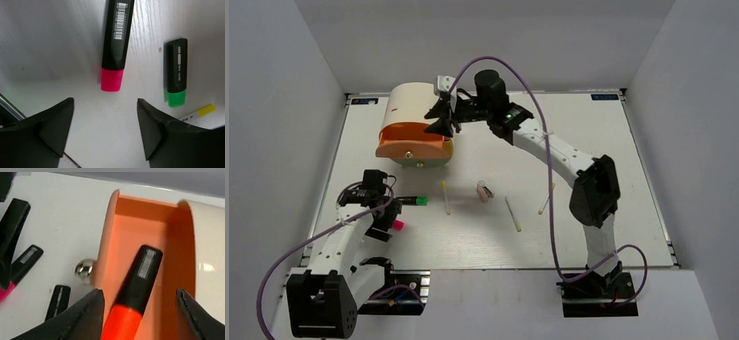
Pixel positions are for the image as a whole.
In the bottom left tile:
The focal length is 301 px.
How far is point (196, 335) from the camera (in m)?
0.090
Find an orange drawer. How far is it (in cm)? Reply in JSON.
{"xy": [136, 228], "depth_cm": 31.7}
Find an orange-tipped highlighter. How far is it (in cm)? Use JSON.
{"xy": [132, 296], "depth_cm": 26.2}
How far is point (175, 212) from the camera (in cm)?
31.6
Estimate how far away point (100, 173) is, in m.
0.645
